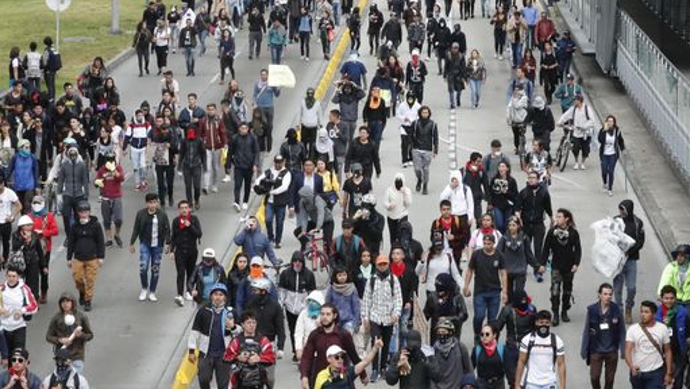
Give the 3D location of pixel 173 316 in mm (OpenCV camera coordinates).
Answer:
(-1878, 1338, 23788)

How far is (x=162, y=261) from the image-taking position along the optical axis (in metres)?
26.4

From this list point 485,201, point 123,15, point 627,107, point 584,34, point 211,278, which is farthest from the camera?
point 123,15

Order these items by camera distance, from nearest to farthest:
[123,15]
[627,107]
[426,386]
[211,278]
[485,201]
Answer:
[426,386]
[211,278]
[485,201]
[627,107]
[123,15]

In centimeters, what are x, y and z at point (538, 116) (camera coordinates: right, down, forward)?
(289, -116, 3248)

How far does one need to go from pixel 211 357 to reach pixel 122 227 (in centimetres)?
1004

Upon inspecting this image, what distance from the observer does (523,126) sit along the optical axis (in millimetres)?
33323

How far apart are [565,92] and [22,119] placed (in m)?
8.73

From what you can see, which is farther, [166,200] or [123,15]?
[123,15]

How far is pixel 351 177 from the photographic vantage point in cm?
2592

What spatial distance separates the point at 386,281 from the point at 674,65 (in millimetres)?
17923

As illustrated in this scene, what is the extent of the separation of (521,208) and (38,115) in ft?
28.2

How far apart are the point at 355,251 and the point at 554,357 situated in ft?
14.7

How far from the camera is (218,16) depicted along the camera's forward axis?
149 ft

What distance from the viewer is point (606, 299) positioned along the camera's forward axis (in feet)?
61.0

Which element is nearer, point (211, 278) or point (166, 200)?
point (211, 278)

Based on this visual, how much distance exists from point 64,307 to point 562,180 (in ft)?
47.6

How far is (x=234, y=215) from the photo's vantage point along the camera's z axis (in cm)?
2940

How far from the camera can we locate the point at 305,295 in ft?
68.8

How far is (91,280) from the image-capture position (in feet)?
77.9

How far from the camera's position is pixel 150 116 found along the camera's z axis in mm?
30051

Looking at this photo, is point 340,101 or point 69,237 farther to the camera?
point 340,101

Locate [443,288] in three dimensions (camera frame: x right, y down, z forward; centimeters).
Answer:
(89, 85, 1961)
